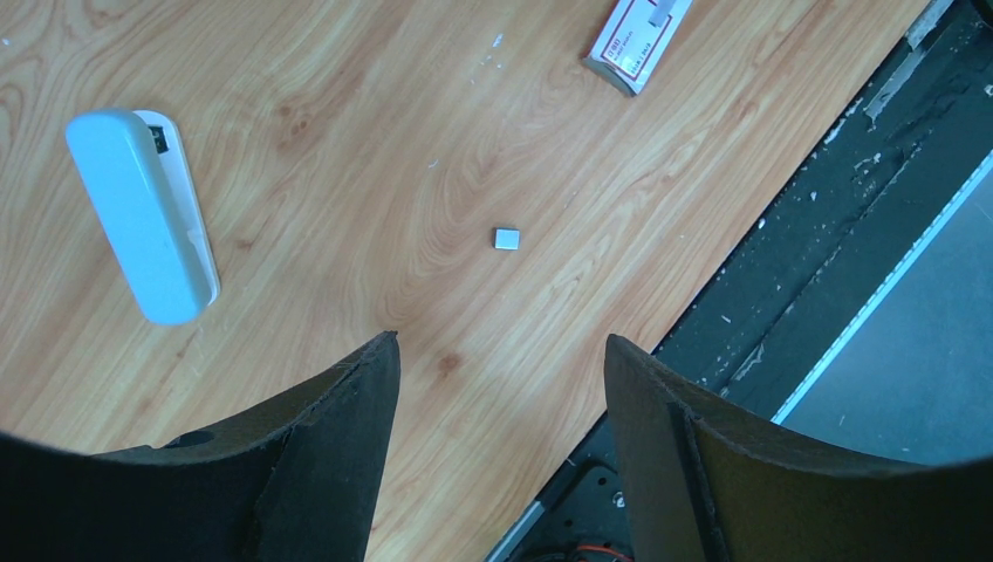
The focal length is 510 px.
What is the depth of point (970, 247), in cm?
39.3
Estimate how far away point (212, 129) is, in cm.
27.0
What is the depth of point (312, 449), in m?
0.080
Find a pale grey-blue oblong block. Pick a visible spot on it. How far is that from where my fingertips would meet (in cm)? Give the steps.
Where the fingertips would meet: at (500, 345), depth ≈ 14.9 cm
Pale grey-blue oblong block: at (143, 216), depth ≈ 23.0 cm
Ahead = object depth - fingertip depth = 23.0 - 14.9 = 8.1 cm
Right of the fingertips ≈ -16.5 cm
Down from the fingertips ≈ -5.0 cm
Distance = √(ahead² + right² + down²) = √(8.1² + (-16.5)² + (-5.0)²) = 19.0 cm
